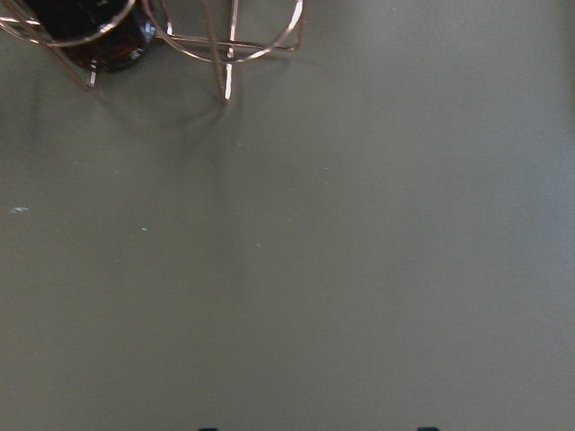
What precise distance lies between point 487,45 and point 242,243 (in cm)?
22.7

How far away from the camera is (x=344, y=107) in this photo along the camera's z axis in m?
0.288

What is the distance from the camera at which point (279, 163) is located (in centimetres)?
27.9

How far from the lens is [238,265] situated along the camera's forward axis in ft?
0.879

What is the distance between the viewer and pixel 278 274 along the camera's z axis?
0.269m

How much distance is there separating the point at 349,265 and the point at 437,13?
0.195 metres

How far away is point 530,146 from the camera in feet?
0.962

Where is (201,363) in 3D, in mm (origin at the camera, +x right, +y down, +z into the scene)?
(-53, 90, 258)

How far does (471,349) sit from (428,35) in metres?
0.220

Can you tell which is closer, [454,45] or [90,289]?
[90,289]

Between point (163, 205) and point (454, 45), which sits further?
point (454, 45)

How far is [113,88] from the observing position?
11.00 inches

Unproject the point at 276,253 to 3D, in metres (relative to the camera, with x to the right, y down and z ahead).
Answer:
(-0.008, 0.023, 0.271)

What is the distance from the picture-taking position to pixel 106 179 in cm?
27.1

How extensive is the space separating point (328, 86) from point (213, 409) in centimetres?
22.3

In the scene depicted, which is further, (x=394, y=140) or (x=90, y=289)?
(x=394, y=140)

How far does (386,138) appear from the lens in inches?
11.29

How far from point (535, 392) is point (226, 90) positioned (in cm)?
28.4

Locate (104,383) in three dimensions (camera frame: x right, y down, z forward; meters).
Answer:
(-0.111, 0.101, 0.253)

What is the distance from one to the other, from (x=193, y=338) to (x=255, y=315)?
41mm

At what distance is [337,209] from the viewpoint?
0.277 m
